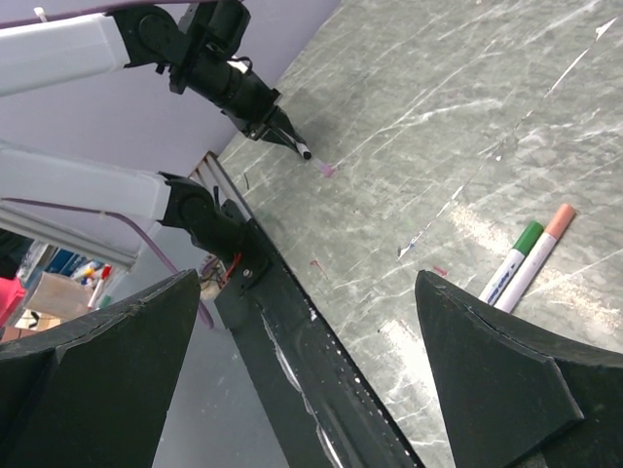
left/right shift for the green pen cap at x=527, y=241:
right 18.5 centimeters
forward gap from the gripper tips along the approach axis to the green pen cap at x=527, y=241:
12.5 centimeters
